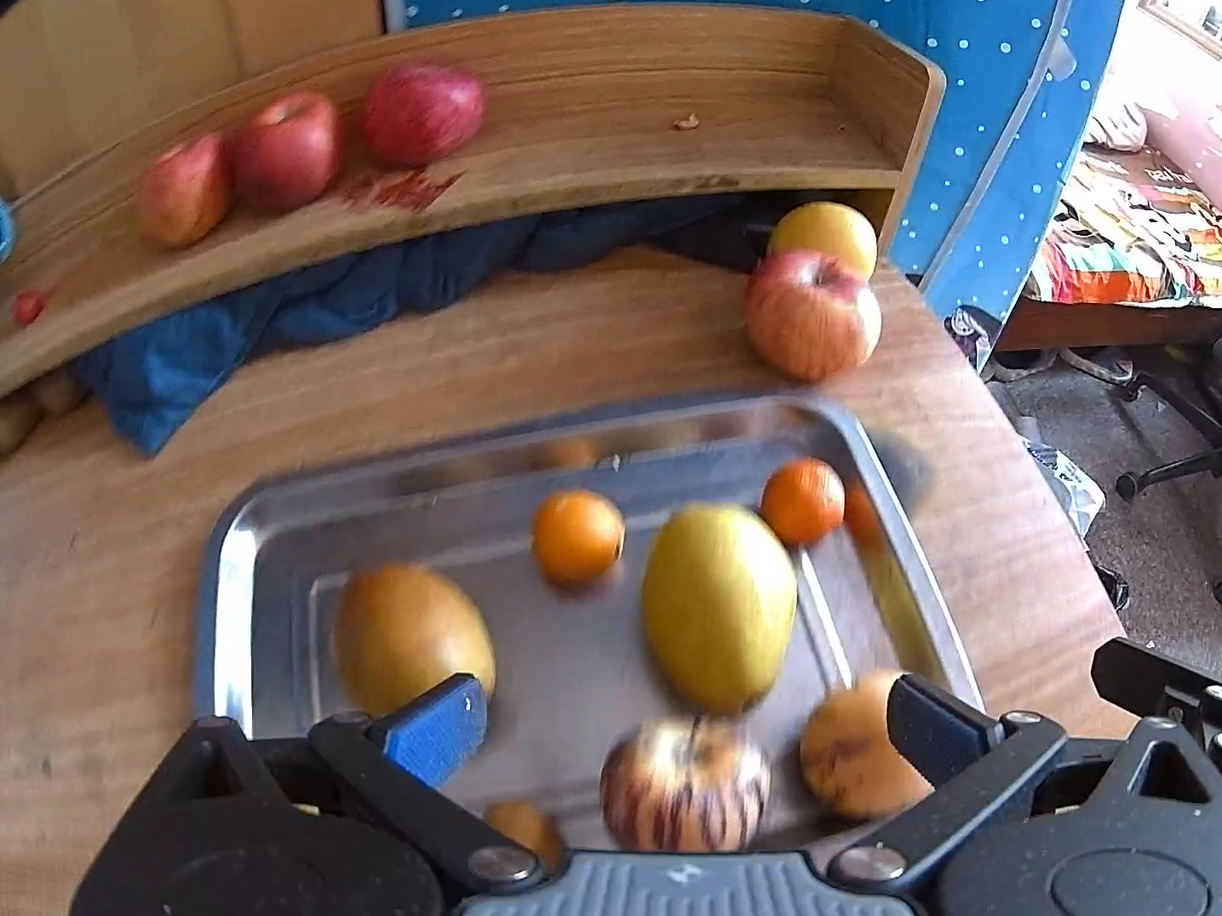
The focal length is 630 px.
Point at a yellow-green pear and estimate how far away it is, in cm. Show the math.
Position in the image: (720, 606)
Opposite edges: (699, 709), (736, 504)
Size in pixels = √((736 - 699)² + (709 - 504)²) = 208 px
Physical size ≈ 7.0 cm
Depth = focal length · physical size / size in pixels = 630 · 7.0 / 208 = 21.2 cm
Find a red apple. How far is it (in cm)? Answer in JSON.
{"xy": [811, 323], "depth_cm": 27.0}
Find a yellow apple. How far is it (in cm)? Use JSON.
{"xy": [824, 231], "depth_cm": 30.5}
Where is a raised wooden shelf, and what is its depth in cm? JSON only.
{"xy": [596, 133], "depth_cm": 30.5}
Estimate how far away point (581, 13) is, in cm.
26.9
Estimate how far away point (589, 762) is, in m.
0.21
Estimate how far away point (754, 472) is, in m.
0.28
